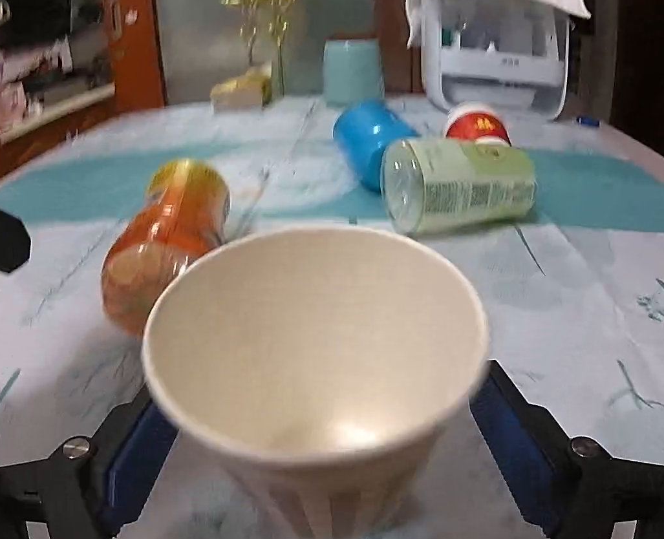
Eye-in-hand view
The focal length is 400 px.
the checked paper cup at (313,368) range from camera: 10.8 cm
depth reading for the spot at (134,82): 85.4 cm
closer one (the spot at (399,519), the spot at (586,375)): The spot at (399,519)
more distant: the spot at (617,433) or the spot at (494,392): The spot at (617,433)
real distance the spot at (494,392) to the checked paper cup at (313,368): 5.0 cm
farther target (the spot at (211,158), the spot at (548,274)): The spot at (211,158)
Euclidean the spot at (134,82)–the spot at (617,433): 111.4 cm
